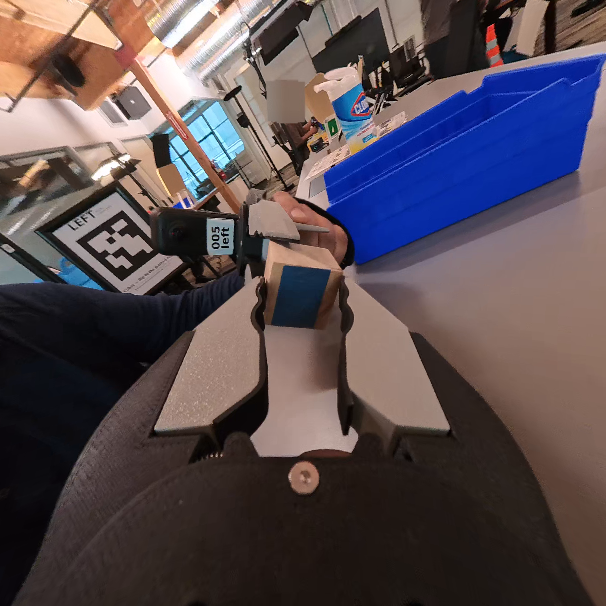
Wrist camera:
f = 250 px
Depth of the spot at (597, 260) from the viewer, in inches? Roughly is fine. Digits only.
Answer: 8
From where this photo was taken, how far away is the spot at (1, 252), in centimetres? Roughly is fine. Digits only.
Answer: 322
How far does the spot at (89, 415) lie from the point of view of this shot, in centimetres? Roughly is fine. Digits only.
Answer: 32
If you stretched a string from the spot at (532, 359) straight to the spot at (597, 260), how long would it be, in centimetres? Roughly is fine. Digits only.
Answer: 11
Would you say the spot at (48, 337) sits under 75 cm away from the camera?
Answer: yes
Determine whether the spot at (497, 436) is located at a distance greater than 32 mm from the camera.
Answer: yes
